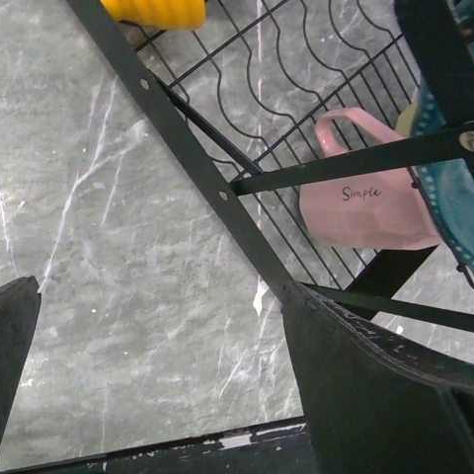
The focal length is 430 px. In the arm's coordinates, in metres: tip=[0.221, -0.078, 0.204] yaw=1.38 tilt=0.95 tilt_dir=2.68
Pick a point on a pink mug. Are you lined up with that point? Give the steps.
Pink mug: at (363, 211)
Going straight down, the gripper lands at: (77, 263)
Offset right in the picture: about 0.189 m
Offset up in the picture: about 0.042 m
Picture right, in the arm's axes = (cos(yaw), sin(yaw)) = (cos(1.38), sin(1.38)) = (0.190, 0.982)
Picture up, in the arm's axes = (-sin(yaw), cos(yaw)) = (-0.982, 0.190)
Move = offset right * picture right + offset up * picture up = 0.189 * (0.190, 0.982) + 0.042 * (-0.982, 0.190) = (-0.005, 0.194) m
New position = tip + move = (0.221, -0.078) + (-0.005, 0.194) = (0.216, 0.116) m
Length of the move = sqrt((-0.005)^2 + 0.194^2) = 0.194 m
Lined up (within 0.02 m)? 0.194 >= 0.02, so no
